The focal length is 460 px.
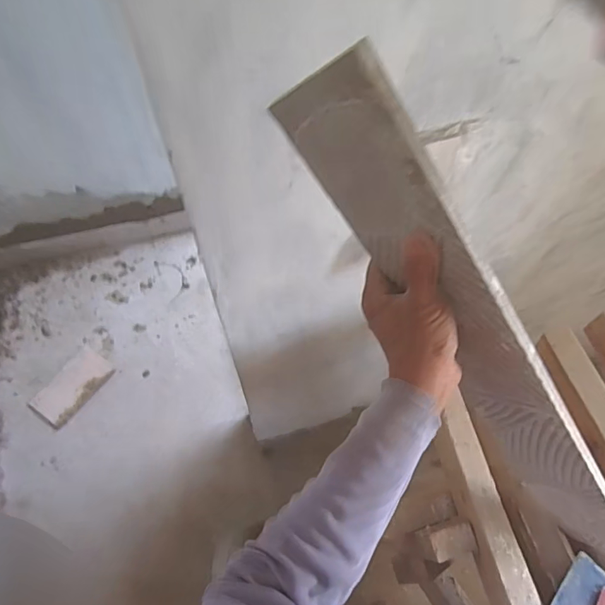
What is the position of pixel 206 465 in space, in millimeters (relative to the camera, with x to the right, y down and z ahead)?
(-288, 496, 1320)

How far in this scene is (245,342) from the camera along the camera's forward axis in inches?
29.40

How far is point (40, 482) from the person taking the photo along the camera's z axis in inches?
49.10

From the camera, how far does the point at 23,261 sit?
163.1 cm

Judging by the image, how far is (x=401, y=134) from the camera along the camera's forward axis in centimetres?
26.1

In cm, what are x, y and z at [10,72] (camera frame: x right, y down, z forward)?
(-77.4, -59.0, 132.4)

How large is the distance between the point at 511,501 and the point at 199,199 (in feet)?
1.728

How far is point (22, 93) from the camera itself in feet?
4.505

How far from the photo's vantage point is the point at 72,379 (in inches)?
57.48

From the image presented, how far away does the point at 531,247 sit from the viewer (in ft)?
2.539

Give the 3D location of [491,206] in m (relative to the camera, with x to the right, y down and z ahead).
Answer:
(0.258, -0.123, 0.658)

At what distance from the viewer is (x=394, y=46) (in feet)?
1.374

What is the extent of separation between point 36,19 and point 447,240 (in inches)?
54.87

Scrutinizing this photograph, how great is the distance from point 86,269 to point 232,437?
854 mm

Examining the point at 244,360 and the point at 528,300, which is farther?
the point at 528,300

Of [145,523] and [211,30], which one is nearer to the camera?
[211,30]

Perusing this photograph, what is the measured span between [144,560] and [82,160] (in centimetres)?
125.7

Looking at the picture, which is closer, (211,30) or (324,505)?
(324,505)

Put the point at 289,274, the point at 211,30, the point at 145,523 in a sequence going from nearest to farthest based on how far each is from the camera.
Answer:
the point at 211,30, the point at 289,274, the point at 145,523

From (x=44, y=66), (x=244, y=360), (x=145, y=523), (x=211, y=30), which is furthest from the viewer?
(x=44, y=66)

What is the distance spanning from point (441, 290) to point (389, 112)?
0.426 ft

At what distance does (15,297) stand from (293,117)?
5.399 ft

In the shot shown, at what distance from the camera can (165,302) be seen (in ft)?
5.360
